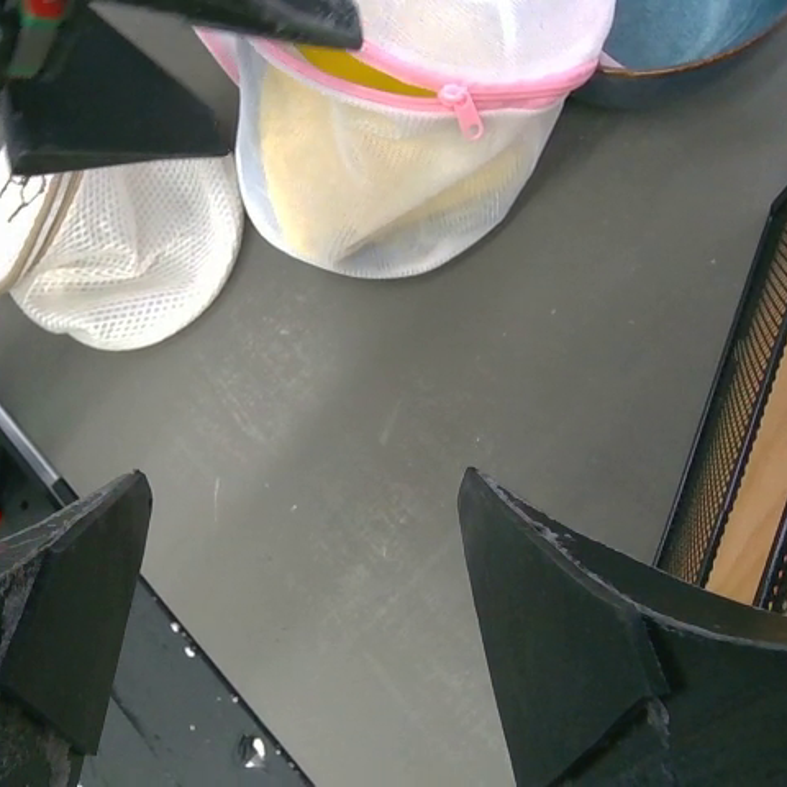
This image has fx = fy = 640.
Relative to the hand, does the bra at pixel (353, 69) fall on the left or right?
right
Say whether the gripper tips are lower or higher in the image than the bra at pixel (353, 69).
lower
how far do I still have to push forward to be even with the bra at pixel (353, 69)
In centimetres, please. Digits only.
18
